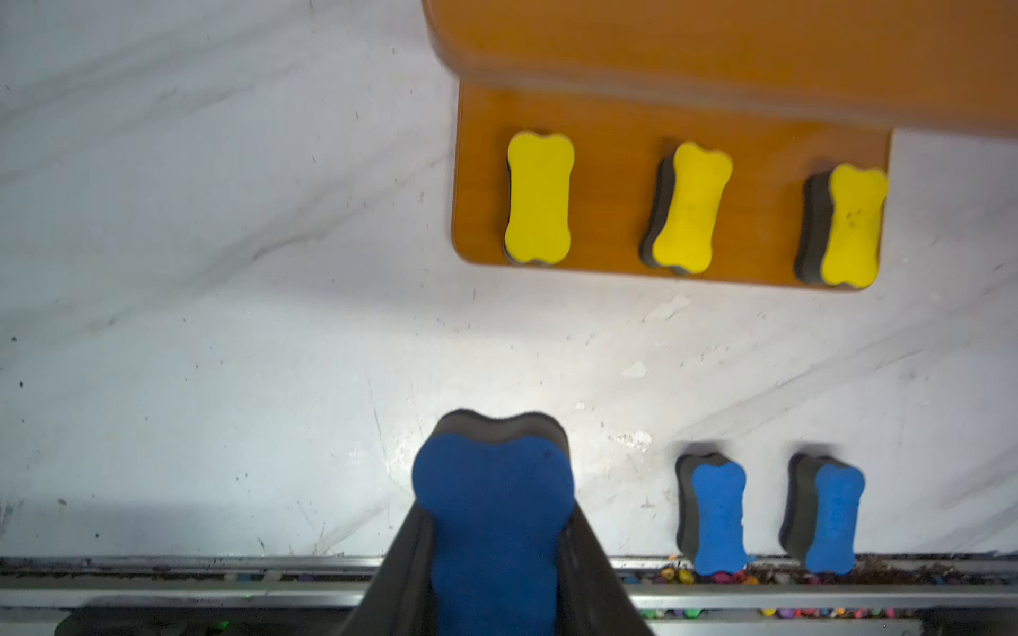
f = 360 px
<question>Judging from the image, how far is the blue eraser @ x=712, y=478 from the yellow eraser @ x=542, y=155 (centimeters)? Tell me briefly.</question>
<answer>Around 22.4 centimetres.</answer>
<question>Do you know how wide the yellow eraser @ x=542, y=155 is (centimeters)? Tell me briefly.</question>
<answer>The yellow eraser @ x=542, y=155: about 3.5 centimetres.</answer>
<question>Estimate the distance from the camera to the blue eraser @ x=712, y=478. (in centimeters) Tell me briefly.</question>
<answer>About 23.7 centimetres from the camera.</answer>
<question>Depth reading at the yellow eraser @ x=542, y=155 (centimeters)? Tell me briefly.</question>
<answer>That's 21.3 centimetres.</answer>
